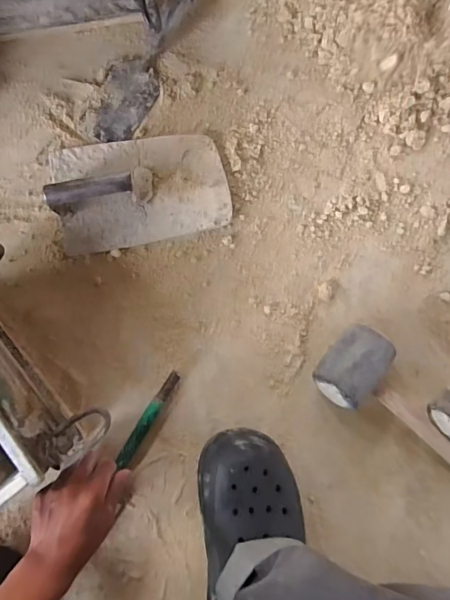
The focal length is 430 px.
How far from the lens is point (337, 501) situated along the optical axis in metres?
0.614

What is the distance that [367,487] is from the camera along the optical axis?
0.622 meters

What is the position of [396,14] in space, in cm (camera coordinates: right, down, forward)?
(21.9, -36.8, 54.2)

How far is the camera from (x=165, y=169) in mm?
555

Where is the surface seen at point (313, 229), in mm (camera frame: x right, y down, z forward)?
(121, -101, 604)

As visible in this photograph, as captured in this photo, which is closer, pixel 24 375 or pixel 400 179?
pixel 24 375

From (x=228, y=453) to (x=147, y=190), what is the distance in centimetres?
34.3

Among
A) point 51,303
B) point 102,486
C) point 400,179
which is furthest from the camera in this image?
point 400,179

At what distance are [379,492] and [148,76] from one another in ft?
2.105

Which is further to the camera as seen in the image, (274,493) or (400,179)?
(400,179)

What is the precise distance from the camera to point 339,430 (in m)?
0.614

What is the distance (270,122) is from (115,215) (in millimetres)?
247

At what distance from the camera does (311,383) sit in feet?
2.000

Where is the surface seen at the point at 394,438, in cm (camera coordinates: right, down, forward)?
(22.5, 18.4, 62.7)

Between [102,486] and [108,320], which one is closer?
[102,486]

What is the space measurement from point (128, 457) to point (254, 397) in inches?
7.08

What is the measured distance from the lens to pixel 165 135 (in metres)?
0.555

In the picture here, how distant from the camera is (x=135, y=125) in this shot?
553 mm

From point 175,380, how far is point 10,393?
7.81 inches

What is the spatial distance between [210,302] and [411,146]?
35.6 cm

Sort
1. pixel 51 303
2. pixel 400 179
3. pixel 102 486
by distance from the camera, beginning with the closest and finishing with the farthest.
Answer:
pixel 102 486
pixel 51 303
pixel 400 179

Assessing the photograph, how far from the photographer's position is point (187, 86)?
55.9cm

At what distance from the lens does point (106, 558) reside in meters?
0.566
